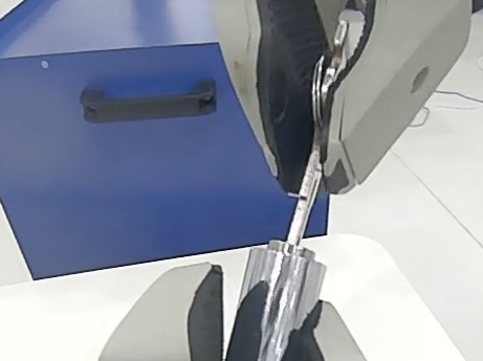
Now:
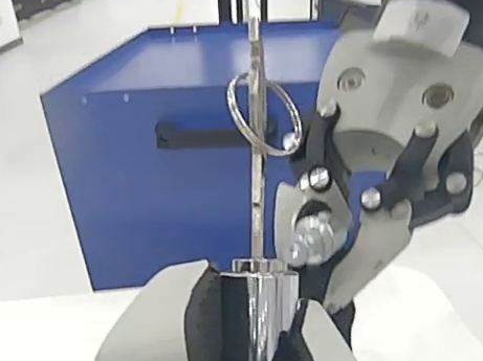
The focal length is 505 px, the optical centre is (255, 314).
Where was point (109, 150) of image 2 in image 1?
[32, 122]
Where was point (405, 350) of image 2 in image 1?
[360, 326]
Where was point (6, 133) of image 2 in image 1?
out of view
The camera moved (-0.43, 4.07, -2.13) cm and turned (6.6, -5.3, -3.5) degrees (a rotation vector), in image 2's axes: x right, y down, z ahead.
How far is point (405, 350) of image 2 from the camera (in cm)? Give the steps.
Match in image 1: (360, 326)
Lens distortion: small
Without the rotation = (360, 326) rotated by (-6.6, 5.3, 3.5) degrees = (408, 394)
Shift in y = 394 - 350 = 44 px
Pixels from centre = 394 - 314 = 80 px
Depth = (focal length × move down - pixels from centre × move ahead) / shift = (505 × 4.07 - 80 × (-2.13)) / 44 = (2055.35 - (-170.4)) / 44 = 2225.75 / 44 = 50.6 cm
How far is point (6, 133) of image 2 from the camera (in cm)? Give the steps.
Match in image 1: out of view, so can't triangulate
Depth ≈ 328.1 cm
